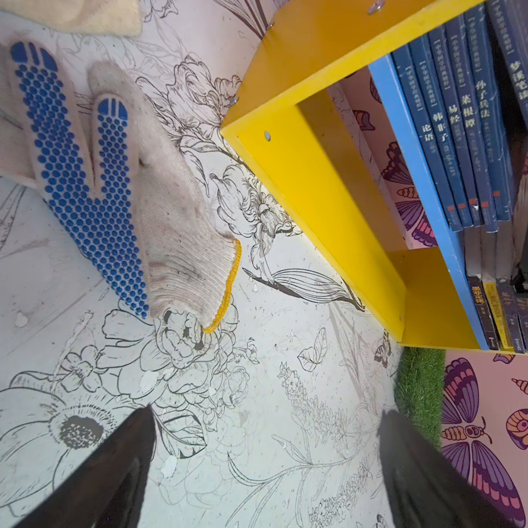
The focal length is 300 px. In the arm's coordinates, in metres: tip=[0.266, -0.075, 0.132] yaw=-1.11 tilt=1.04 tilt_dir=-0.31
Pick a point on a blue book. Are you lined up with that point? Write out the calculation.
Blue book: pixel (403, 63)
Going straight down, the gripper lands at: (97, 381)
Offset right in the picture ≈ 0.101 m
Offset up in the picture ≈ 0.179 m
Picture right, in the arm's axes = (cos(yaw), sin(yaw)) = (cos(-1.11), sin(-1.11)) = (0.445, -0.896)
Picture up, in the arm's axes = (-sin(yaw), cos(yaw)) = (0.896, 0.445)
Move = offset right × picture right + offset up × picture up = 0.101 × (0.445, -0.896) + 0.179 × (0.896, 0.445) = (0.205, -0.011) m
Target = tip + move = (0.266, -0.075) + (0.205, -0.011) = (0.471, -0.086) m
Length of the move = √(0.205² + (-0.011)²) = 0.205 m
Lined up (within 0.02 m)? 0.205 ≥ 0.02, so no
